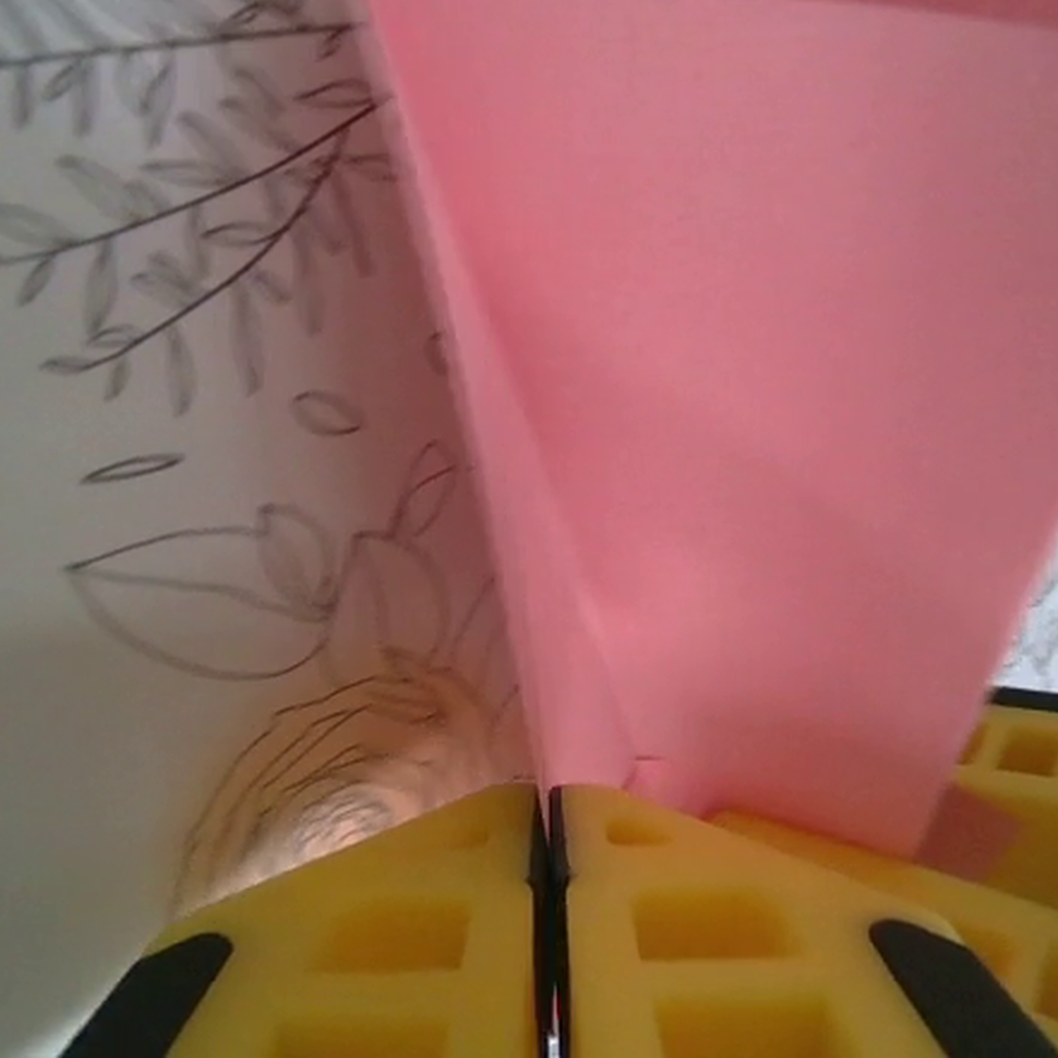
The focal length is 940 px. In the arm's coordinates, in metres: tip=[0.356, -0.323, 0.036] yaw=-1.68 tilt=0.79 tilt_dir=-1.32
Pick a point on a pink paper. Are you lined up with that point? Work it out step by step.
Pink paper: pixel (802, 272)
Going straight down, the gripper lands at: (433, 760)
Error right in the picture ≈ 0.031 m
Error up in the picture ≈ 0.054 m
Picture right, in the arm's axes = (cos(yaw), sin(yaw)) = (cos(-1.68), sin(-1.68)) = (-0.109, -0.994)
Picture up, in the arm's axes = (-sin(yaw), cos(yaw)) = (0.994, -0.109)
Move = error right × picture right + error up × picture up = 0.031 × (-0.109, -0.994) + 0.054 × (0.994, -0.109) = (0.050, -0.037) m
New position = tip + move = (0.356, -0.323) + (0.050, -0.037) = (0.406, -0.360) m
Length of the move = √(0.050² + (-0.037)²) = 0.062 m
Lined up (within 0.02 m)? 0.062 ≥ 0.02, so no
